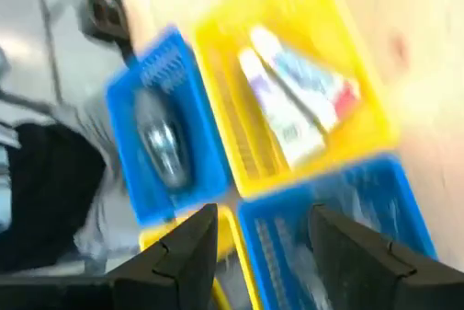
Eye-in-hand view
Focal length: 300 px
Going by the hand-eye camera, the hand must shift toward the blue basket at [164, 70] up.
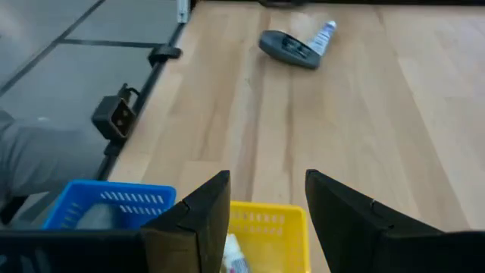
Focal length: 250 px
Going by the hand-eye camera, the hand must shift toward the yellow basket at [268, 227] down.
